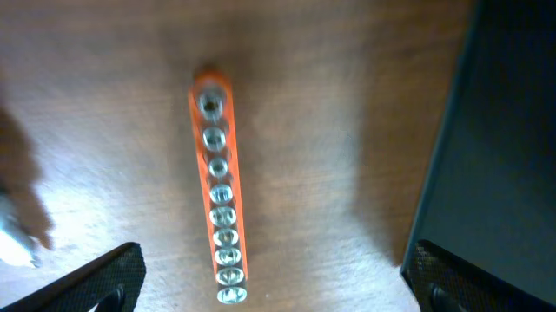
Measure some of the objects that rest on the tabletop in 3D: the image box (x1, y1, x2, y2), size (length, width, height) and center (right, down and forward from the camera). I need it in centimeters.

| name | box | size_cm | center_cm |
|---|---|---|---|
| orange socket rail | [189, 72, 248, 304] | [11.6, 1.6, 2.1] | [-2.5, 2.3, 13.1] |

